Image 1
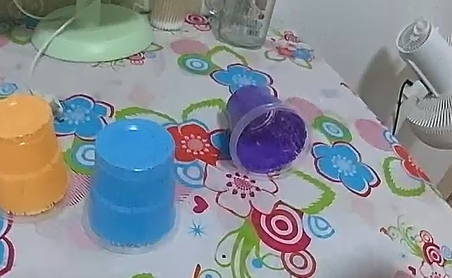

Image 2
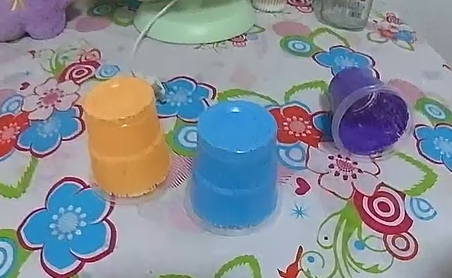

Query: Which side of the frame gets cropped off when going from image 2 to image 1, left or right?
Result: left
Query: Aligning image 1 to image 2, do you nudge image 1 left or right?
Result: right
